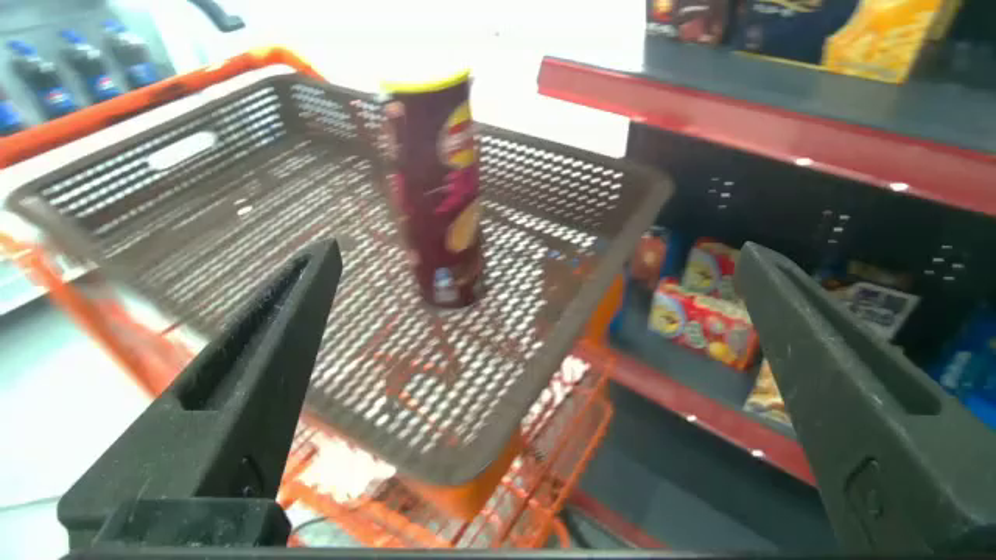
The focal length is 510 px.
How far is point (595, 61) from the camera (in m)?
0.55
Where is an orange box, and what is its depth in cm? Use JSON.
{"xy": [704, 321], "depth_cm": 73.0}
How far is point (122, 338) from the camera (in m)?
0.51
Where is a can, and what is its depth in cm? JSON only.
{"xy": [430, 139], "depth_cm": 33.9}
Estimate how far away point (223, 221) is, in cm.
56.8
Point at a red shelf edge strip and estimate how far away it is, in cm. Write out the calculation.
Pixel: (936, 171)
Opposite edges: (764, 156), (776, 108)
Span in the image = √((776 - 764)² + (156 - 108)²) = 49 px
True span ≈ 4.4 cm
Depth = focal length × true span / span in the image = 510 × 4.4 / 49 = 45.8 cm
